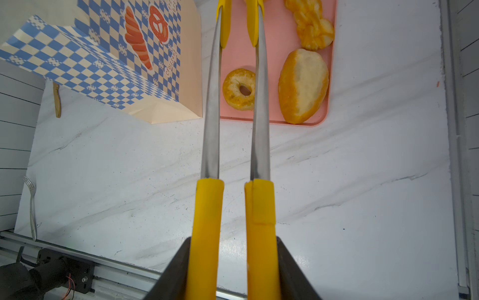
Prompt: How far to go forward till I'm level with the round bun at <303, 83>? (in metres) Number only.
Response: 0.270

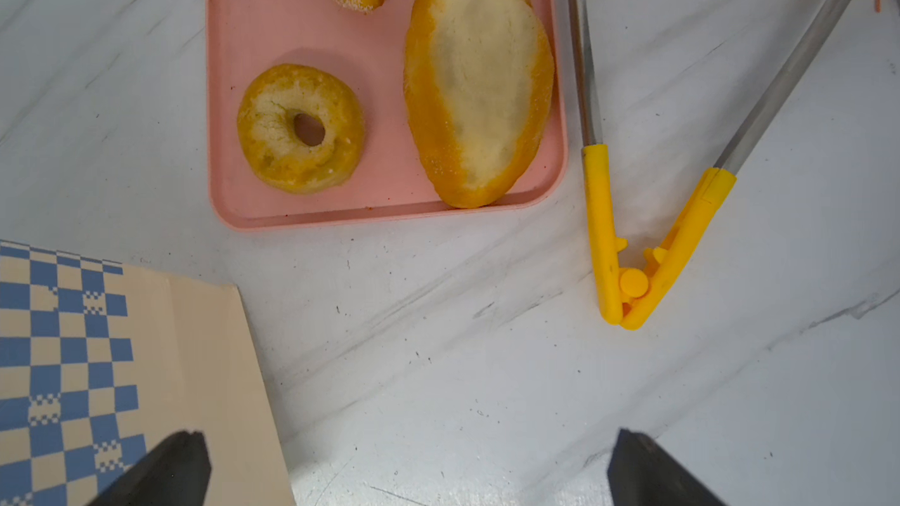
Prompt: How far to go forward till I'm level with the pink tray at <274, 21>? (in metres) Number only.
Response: 0.311

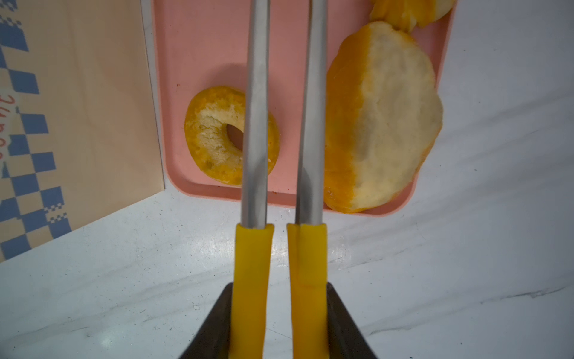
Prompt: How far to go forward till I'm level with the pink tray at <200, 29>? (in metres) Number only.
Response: 0.180

